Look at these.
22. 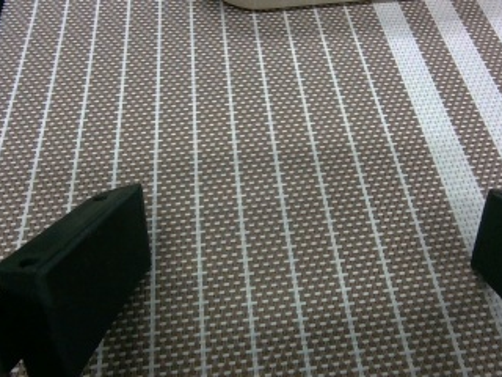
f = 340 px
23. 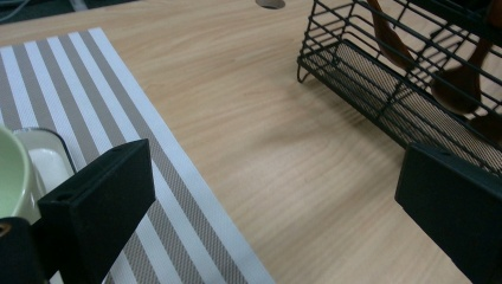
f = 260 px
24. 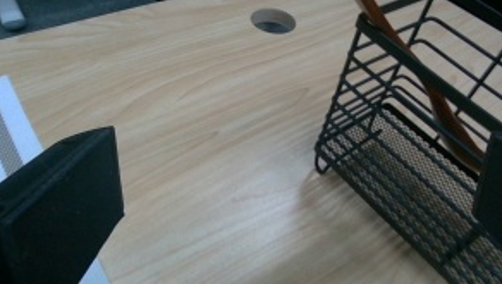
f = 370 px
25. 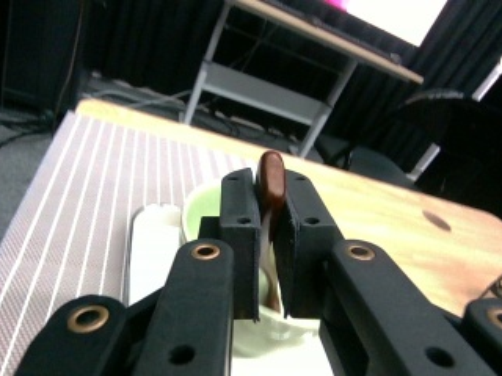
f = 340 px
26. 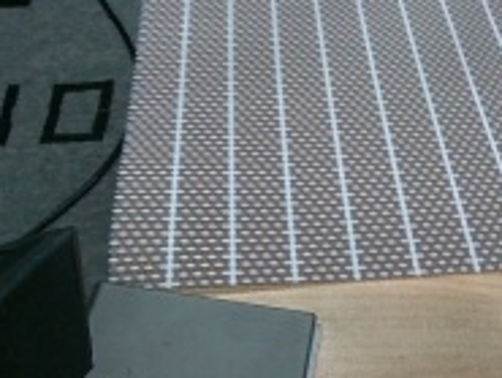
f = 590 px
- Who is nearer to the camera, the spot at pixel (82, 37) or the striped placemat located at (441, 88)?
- Pretty sure it's the striped placemat located at (441, 88).
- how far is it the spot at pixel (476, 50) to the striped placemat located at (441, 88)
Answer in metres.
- My estimate is 0.020 m.
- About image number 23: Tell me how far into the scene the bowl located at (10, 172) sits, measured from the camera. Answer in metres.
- 0.158 m from the camera.
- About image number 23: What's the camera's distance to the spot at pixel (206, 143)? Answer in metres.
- Depth: 0.232 m.
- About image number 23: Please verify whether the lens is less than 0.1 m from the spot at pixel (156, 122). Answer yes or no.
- no
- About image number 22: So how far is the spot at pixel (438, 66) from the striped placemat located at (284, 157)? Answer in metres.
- Close to 0.071 m.
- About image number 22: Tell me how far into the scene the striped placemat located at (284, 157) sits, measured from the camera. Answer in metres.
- The striped placemat located at (284, 157) sits about 0.110 m away.
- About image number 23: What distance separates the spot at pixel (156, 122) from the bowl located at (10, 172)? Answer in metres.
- I get 0.109 m.
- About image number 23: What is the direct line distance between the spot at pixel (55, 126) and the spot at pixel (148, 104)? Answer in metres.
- 0.081 m or so.
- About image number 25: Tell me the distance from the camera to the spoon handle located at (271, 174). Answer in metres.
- Maybe 0.091 m.
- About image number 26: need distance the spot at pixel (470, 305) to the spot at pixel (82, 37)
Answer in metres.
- Close to 1.162 m.
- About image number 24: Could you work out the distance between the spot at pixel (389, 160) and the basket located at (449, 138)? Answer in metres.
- About 0.083 m, straight-line.
